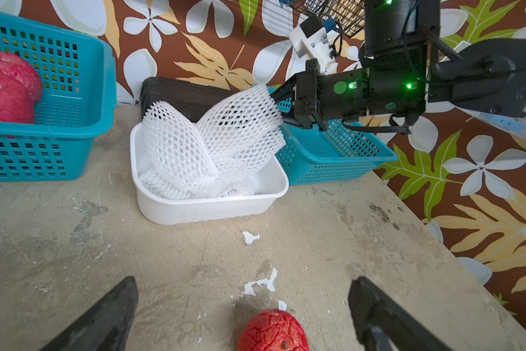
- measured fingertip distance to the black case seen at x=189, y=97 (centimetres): 40.5
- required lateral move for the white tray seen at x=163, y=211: left
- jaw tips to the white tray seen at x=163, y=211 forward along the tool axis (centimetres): 15.4
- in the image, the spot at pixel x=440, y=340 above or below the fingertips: below
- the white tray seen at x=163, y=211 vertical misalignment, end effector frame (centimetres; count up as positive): -7.9
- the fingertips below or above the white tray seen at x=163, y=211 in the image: below
